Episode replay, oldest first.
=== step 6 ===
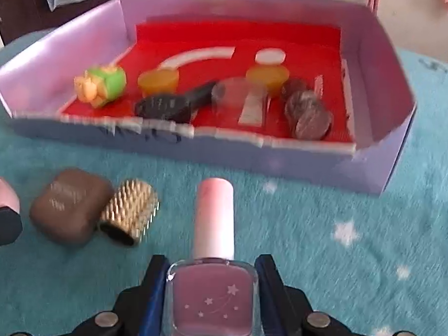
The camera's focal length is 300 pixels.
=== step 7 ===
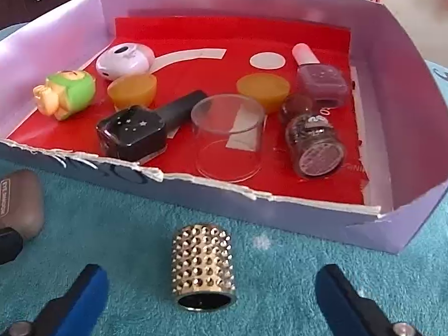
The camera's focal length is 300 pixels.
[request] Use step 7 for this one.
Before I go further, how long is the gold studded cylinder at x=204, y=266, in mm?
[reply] I make the gold studded cylinder at x=204, y=266 about 37 mm.
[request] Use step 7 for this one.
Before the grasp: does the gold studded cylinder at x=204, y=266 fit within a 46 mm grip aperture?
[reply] yes
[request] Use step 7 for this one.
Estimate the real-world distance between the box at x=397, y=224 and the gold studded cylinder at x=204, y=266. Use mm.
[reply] Straight line: 81 mm.
